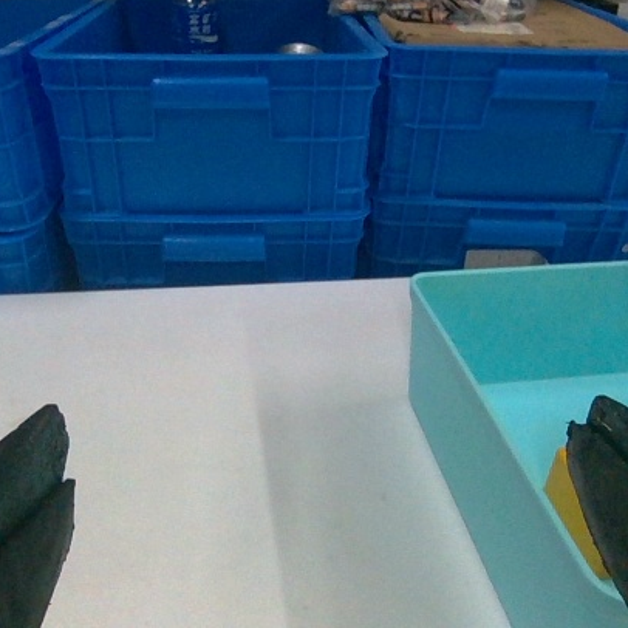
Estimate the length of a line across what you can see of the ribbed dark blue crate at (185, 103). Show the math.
Physical span ≈ 28.9 cm
Edges: (53, 105), (370, 102)
Span in pixels = √((370 − 53)² + (105 − 102)²) = 317 px
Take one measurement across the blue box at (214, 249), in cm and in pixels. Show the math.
Physical span ≈ 29.2 cm
Edges: (73, 250), (356, 249)
Span in pixels = √((356 − 73)² + (250 − 249)²) = 283 px
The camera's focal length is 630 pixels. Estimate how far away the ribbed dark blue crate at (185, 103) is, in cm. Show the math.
Depth = focal length × physical span / span in pixels = 630 × 28.9 / 317 = 57.4 cm
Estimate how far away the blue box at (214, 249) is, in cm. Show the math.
Depth = focal length × physical span / span in pixels = 630 × 29.2 / 283 = 65.0 cm
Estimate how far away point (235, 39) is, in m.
0.923
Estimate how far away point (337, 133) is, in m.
0.588
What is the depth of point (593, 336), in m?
0.464
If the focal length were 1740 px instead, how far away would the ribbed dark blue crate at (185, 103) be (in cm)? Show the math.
Depth = focal length × physical span / span in pixels = 1740 × 28.9 / 317 = 158.6 cm
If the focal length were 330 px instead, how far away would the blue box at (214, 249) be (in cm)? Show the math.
Depth = focal length × physical span / span in pixels = 330 × 29.2 / 283 = 34.0 cm
